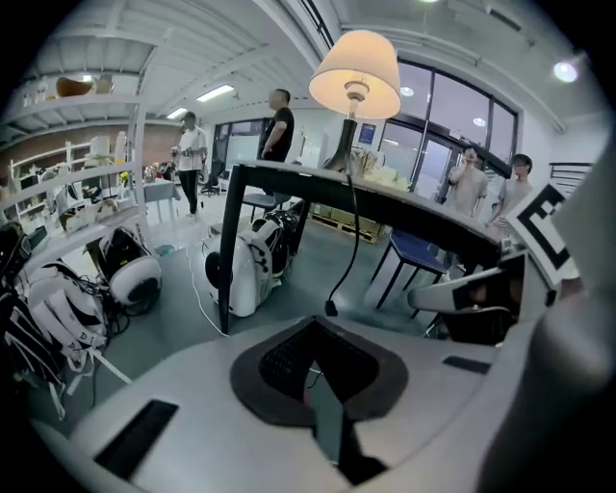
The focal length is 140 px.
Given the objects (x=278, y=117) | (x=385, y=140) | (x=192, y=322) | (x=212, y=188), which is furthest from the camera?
(x=212, y=188)

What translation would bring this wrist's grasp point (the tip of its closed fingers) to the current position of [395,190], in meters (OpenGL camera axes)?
(0.103, 0.125, -0.059)

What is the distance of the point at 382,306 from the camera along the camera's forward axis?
37.44 inches

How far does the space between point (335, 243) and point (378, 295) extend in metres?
0.87

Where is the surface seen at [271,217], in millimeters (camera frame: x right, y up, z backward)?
(-252, 179, -915)

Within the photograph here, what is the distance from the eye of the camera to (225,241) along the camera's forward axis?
1.287 ft

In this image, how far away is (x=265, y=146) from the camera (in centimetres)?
128.0

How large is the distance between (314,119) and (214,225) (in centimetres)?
313.2

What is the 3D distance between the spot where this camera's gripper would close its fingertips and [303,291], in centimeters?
88.9

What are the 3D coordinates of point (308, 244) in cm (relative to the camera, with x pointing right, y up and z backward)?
(-2.6, 0.6, -160.0)

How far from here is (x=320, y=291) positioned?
3.243 feet

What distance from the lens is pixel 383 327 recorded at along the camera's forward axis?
784 millimetres

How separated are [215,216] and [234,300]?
236.2 cm

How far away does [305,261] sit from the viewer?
1285mm

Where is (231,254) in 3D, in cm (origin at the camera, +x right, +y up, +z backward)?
(-24.9, -3.2, -42.2)

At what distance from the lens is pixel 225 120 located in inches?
139.17

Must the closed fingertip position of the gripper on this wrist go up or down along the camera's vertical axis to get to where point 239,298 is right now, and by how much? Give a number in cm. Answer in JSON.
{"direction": "down", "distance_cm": 19.2}

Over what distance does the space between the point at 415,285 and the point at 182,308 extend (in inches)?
74.80

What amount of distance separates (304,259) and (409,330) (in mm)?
995

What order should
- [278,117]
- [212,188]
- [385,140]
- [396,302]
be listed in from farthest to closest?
[212,188] → [385,140] → [278,117] → [396,302]

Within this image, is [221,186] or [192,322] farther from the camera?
[221,186]

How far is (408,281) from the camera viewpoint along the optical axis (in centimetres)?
114.7

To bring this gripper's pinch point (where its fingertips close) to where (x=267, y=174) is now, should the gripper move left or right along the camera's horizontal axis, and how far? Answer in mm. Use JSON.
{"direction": "left", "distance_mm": 105}

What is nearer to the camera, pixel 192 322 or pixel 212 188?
pixel 192 322

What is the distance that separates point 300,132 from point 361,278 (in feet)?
10.55

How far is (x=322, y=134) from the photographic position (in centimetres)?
262.4

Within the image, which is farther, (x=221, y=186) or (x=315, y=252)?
(x=221, y=186)
